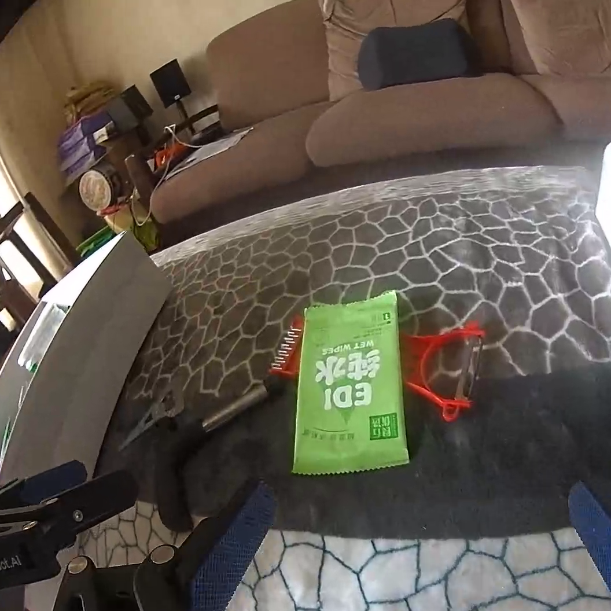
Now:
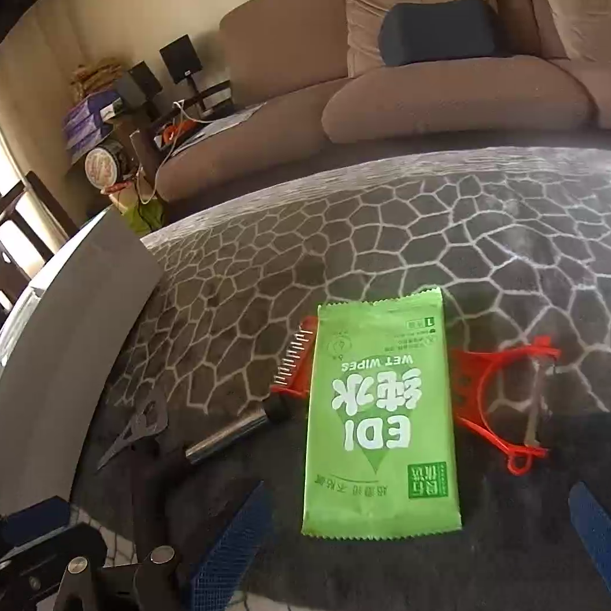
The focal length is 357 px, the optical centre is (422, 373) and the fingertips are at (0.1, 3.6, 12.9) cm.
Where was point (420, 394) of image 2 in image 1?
[378, 367]
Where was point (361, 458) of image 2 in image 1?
[336, 414]
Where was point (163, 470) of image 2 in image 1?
[180, 442]
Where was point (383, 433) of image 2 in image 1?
[352, 396]
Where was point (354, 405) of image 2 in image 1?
[331, 378]
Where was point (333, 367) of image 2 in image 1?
[316, 352]
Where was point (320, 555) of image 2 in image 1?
[305, 487]
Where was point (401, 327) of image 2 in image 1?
[366, 321]
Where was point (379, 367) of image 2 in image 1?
[349, 350]
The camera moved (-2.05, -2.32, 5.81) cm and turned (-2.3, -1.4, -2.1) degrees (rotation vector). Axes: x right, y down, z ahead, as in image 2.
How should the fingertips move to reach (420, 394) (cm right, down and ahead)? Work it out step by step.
In image 1: (378, 367)
Lens distortion: small
Without the rotation = (378, 367) rotated by (2.3, 1.4, 2.1) degrees = (387, 351)
Shift in y = 351 - 394 = -43 px
Pixels from centre = 351 - 373 = -22 px
Depth = (focal length * move down - pixels from centre * move ahead) / shift = (357 * (-2.32) - (-22) * 5.81) / (-43) = (-828.24 - (-127.82)) / (-43) = -700.42 / (-43) = 16.3 cm
Right of the camera = (x - centre x) * depth / focal length = (420 - 422) * 16.3 / 357 = -0.1 cm
Down from the camera = (y - centre y) * depth / focal length = (394 - 373) * 16.3 / 357 = 1.0 cm
From the fingertips = (right, down, depth) - fingertips = (-0.1, 1.0, 16.3) - (0.1, 3.6, 12.9) = (-0.2, -2.6, 3.4) cm
Between the fingers? no
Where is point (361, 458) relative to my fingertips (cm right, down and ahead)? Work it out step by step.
In image 1: (336, 414)
Lens distortion: small
Without the rotation = (336, 414) rotated by (2.3, 1.4, 2.1) degrees = (344, 396)
Shift in y = 396 - 458 = -62 px
Pixels from centre = 396 - 373 = 23 px
Depth = (focal length * move down - pixels from centre * move ahead) / shift = (357 * (-2.32) - 23 * 5.81) / (-62) = (-828.24 - 133.63) / (-62) = -961.87 / (-62) = 15.5 cm
Right of the camera ≈ -2.8 cm
Down from the camera ≈ 3.8 cm
From the fingertips = (right, down, depth) - fingertips = (-2.8, 3.8, 15.5) - (0.1, 3.6, 12.9) = (-2.9, 0.2, 2.6) cm
Between the fingers? no
